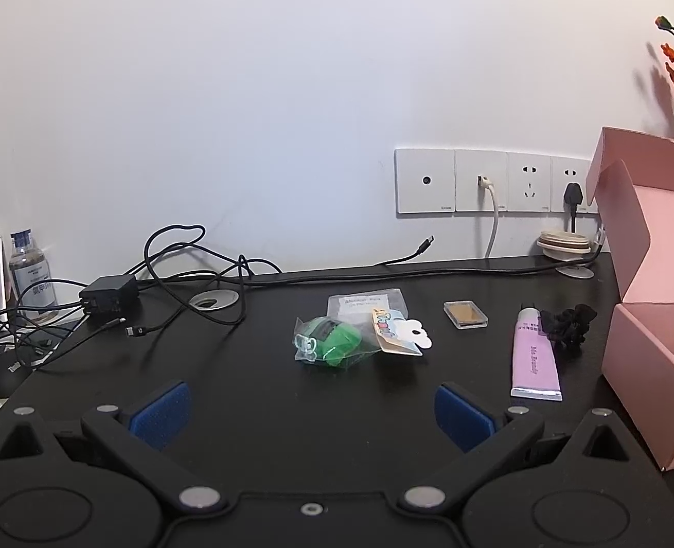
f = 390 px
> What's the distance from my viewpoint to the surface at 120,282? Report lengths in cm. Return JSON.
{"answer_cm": 41}
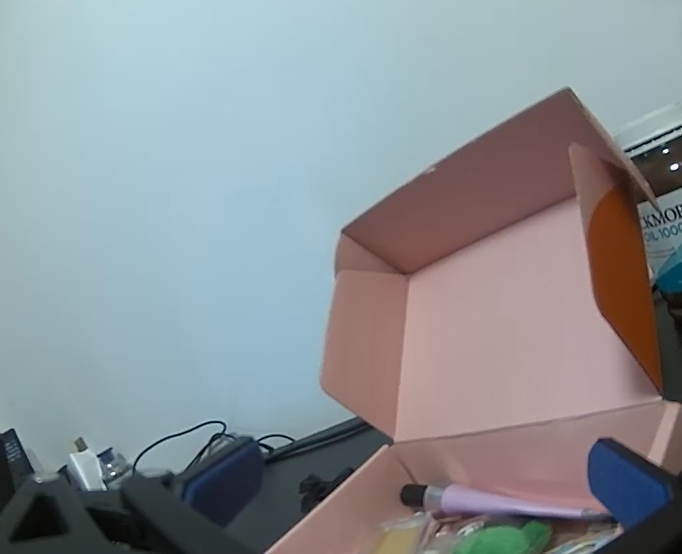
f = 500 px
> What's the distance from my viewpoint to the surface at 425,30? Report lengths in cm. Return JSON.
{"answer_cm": 53}
